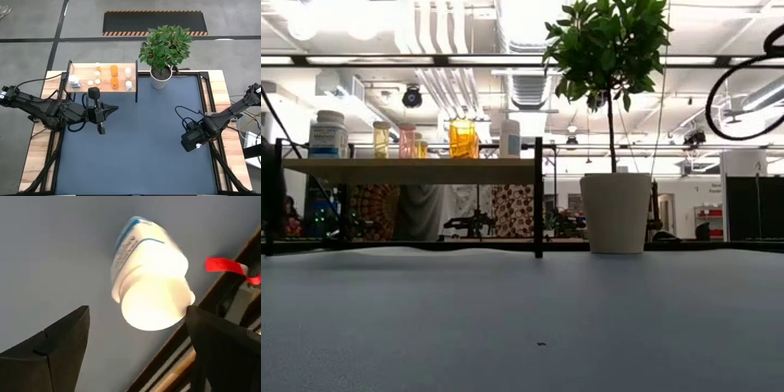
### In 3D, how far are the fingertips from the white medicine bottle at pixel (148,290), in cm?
roughly 1.6 cm

